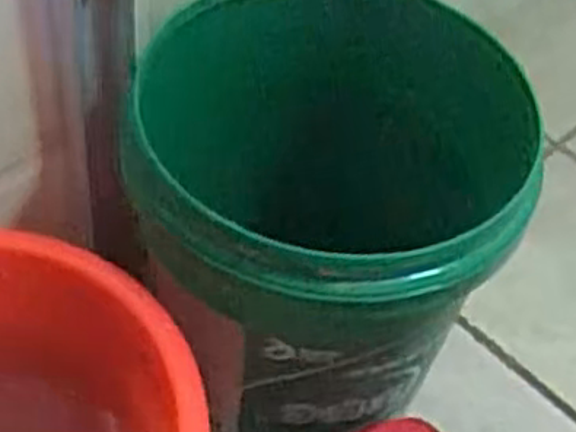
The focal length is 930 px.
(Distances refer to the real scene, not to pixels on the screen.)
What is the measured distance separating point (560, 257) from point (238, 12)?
0.515 metres

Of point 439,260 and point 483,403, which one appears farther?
point 483,403

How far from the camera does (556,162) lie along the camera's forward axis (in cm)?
118.8

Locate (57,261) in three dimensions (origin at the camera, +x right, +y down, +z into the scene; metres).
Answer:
(-0.171, 0.034, 0.678)

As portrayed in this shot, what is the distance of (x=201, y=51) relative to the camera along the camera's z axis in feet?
2.738

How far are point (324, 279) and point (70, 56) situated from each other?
1.035 ft

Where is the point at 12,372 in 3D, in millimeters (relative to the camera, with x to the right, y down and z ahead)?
(-224, 128, 743)

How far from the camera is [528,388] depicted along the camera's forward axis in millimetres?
1000

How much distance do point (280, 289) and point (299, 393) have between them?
160mm

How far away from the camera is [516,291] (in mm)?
1055

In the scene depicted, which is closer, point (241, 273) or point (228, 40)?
point (241, 273)

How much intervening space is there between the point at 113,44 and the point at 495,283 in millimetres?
522

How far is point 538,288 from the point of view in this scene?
1061 mm

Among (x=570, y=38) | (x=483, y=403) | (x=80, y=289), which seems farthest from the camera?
(x=570, y=38)

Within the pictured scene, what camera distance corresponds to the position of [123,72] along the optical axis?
776 millimetres

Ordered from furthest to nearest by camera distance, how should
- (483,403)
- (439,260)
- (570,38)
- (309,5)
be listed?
(570,38) → (483,403) → (309,5) → (439,260)

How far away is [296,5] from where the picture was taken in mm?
790

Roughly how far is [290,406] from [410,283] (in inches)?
8.18

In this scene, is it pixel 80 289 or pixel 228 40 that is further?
pixel 228 40

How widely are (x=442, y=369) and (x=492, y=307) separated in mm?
98

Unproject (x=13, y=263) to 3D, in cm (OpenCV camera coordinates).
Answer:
(-20.6, 3.6, 68.3)

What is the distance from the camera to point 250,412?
814 mm

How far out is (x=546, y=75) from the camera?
1205mm
